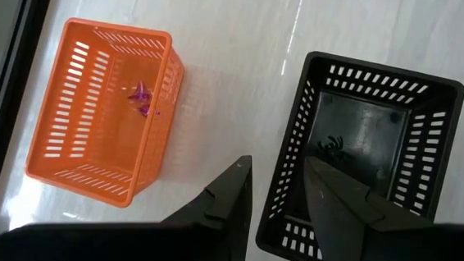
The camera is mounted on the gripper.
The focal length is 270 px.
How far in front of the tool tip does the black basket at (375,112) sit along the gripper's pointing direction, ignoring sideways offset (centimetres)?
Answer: 13.4 cm along the approach axis.
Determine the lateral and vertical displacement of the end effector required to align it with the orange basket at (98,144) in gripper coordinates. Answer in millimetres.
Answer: It's 183 mm to the left and 67 mm down.
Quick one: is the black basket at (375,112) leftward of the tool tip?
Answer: nope
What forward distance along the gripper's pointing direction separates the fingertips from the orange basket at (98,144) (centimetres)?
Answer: 16.9 cm more.
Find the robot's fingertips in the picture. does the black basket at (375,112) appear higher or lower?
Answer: The black basket at (375,112) is higher in the picture.
